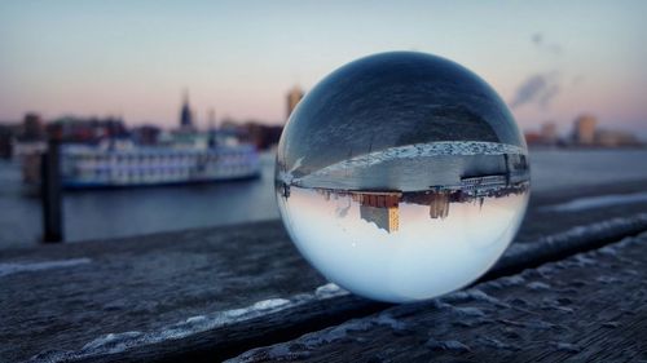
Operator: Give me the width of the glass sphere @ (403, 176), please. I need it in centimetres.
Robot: 8.0 centimetres
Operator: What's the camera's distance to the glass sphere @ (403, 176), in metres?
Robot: 0.183 metres
